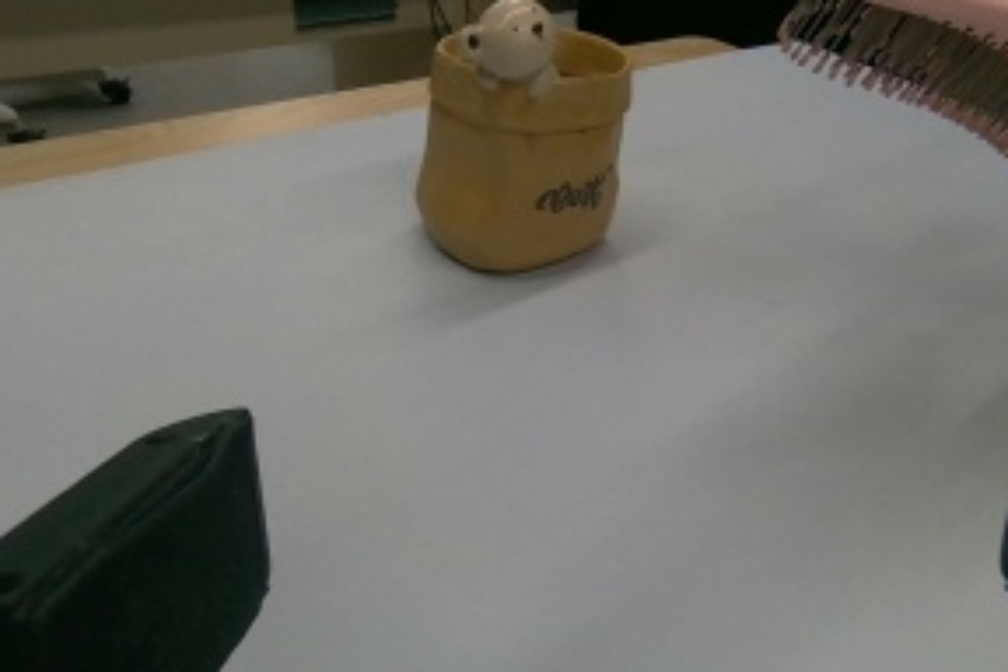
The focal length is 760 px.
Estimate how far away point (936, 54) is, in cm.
19.4
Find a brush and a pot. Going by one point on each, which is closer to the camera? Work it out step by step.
Brush: at (981, 78), depth ~ 19.5 cm
Pot: at (519, 141), depth ~ 27.6 cm
Compare the depths: 19.5 < 27.6
Closer to the camera: brush
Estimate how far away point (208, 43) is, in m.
1.334
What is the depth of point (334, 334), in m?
0.271
